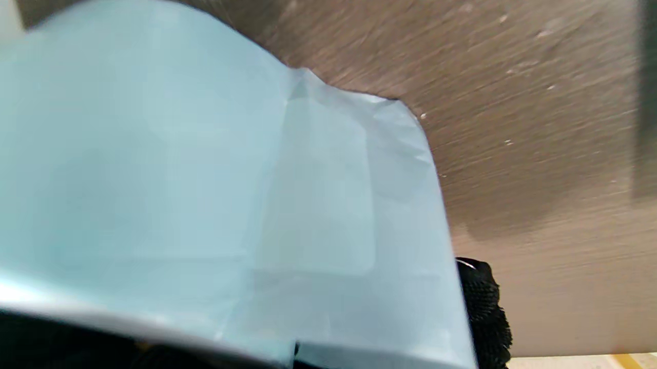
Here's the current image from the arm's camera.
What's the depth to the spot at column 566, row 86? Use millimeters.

66 mm

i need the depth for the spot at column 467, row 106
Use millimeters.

73 mm

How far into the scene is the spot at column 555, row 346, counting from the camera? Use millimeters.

244 mm

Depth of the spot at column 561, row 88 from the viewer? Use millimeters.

66 mm

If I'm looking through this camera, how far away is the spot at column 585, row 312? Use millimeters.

177 mm

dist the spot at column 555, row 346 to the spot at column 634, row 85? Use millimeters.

275 mm

